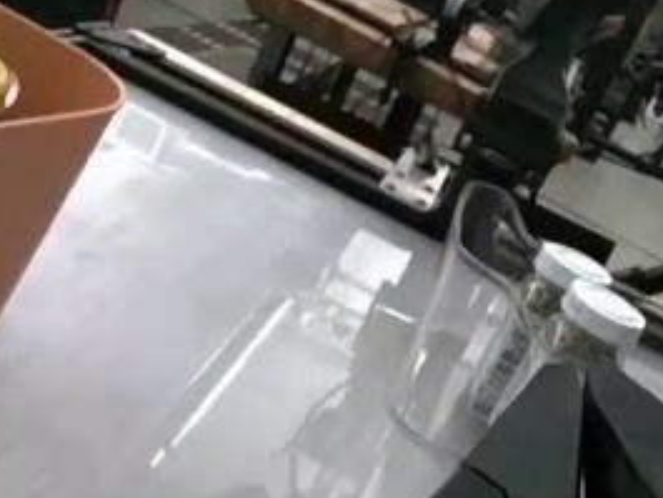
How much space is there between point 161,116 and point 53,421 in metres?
0.415

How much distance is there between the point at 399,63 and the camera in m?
1.695

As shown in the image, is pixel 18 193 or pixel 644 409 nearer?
pixel 644 409

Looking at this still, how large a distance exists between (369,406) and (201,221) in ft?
0.620

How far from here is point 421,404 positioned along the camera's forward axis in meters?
0.452

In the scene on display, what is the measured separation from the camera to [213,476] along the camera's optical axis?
340 mm

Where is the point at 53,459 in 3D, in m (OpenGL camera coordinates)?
(-0.097, -0.076, -0.320)

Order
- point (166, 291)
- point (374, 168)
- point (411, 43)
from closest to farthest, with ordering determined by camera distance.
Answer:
point (166, 291)
point (374, 168)
point (411, 43)

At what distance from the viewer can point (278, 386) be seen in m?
0.416

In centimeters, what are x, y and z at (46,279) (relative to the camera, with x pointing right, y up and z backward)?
(-13.1, -1.5, -42.2)

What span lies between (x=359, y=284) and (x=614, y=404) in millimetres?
485

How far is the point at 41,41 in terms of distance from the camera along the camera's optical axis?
380 mm

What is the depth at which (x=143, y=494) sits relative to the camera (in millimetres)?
319

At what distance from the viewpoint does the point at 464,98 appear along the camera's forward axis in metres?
1.660

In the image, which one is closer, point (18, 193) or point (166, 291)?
point (18, 193)

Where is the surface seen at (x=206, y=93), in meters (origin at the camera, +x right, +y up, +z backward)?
(-0.107, 0.140, -0.779)

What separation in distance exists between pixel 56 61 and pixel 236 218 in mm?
219

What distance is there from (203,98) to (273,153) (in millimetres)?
81

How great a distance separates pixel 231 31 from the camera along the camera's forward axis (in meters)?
4.788

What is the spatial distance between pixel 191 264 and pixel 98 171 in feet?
0.349

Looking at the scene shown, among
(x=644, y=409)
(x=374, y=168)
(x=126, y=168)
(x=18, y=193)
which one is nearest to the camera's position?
(x=644, y=409)

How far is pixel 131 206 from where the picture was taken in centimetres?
53.4

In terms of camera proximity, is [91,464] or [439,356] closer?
[91,464]
